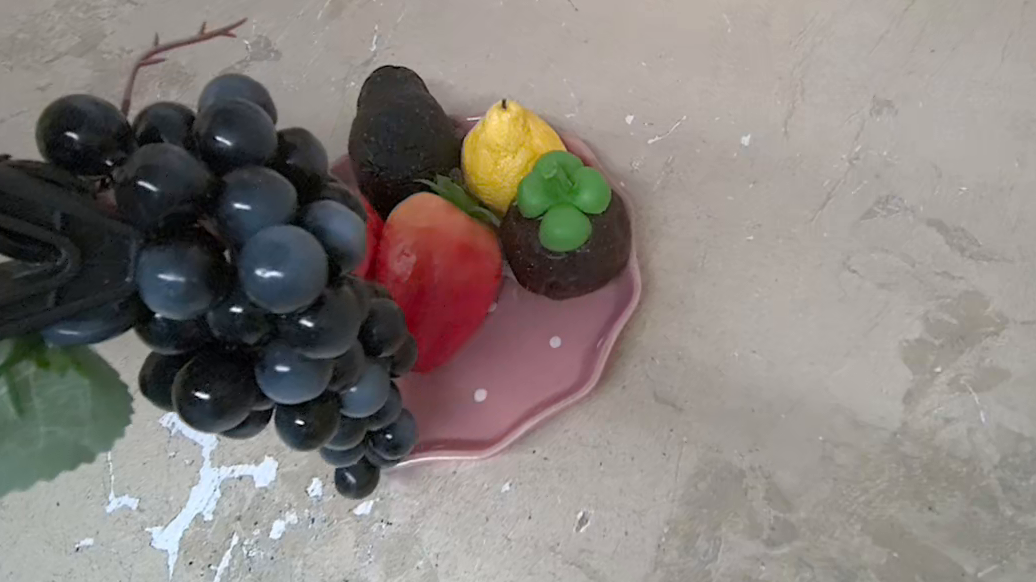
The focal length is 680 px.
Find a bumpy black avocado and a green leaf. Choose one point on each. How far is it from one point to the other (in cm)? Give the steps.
Bumpy black avocado: pixel (404, 141), depth ≈ 33.8 cm
Green leaf: pixel (11, 412), depth ≈ 13.3 cm
Difference across the image ≈ 8.6 cm
Depth difference = 33.8 - 13.3 = 20.5 cm
Distance = sqrt(difference across the image^2 + depth difference^2) = sqrt(8.6^2 + 20.5^2) = 22.2 cm
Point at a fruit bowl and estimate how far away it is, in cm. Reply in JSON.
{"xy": [531, 362], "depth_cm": 32.7}
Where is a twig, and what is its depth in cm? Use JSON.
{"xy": [224, 32], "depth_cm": 49.4}
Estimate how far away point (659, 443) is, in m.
0.312
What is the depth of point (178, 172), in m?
0.146
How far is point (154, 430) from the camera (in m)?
0.335
